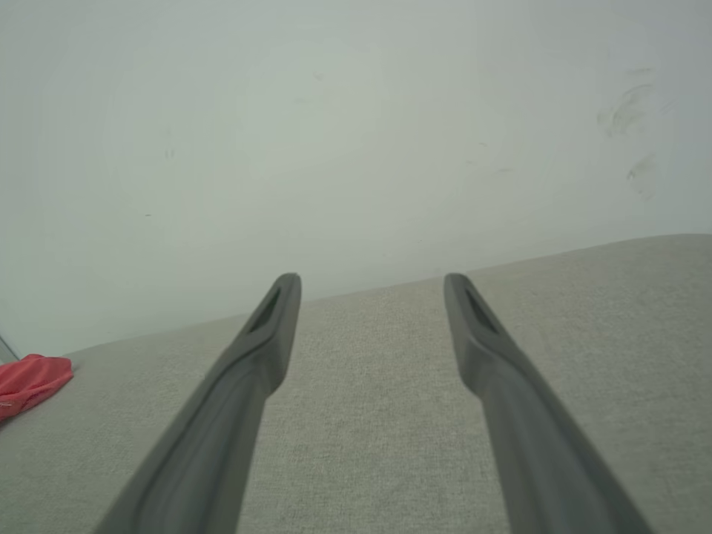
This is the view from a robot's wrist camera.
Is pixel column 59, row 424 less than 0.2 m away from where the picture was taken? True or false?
false
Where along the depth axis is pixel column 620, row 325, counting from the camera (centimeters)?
The depth is 29.1 cm.
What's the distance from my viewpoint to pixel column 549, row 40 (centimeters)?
Looks like 49.3 cm.
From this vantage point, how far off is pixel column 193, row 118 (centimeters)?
That's 61.8 cm.
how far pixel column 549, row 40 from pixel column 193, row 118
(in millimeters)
Roughly 574 mm in a straight line.
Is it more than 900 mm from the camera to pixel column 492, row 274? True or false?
false
